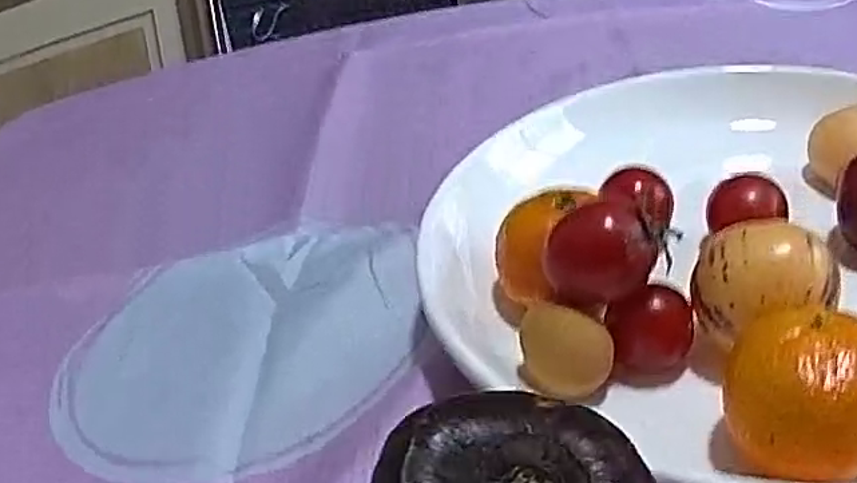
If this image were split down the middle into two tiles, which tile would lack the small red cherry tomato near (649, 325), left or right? left
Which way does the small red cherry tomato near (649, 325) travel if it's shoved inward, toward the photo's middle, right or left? left
